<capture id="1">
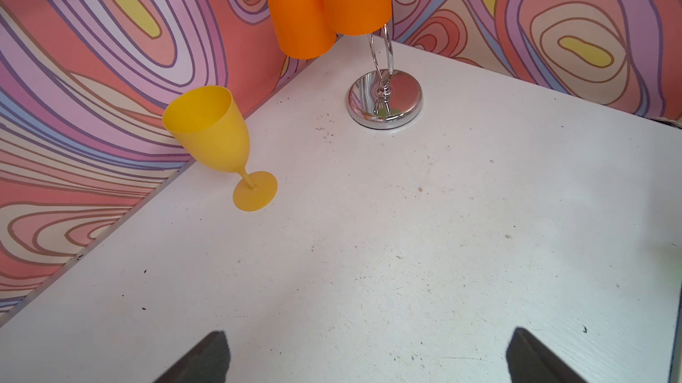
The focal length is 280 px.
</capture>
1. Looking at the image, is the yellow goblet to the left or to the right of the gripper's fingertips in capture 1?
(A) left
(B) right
(A) left
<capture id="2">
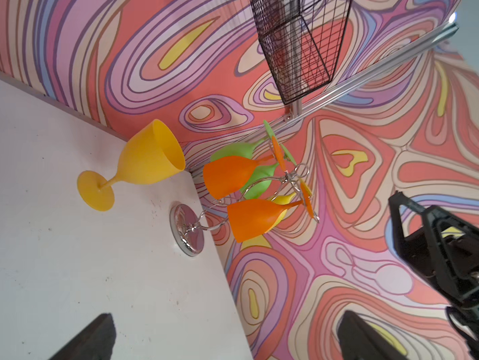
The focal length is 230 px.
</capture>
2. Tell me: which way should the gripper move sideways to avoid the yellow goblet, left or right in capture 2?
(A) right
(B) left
(A) right
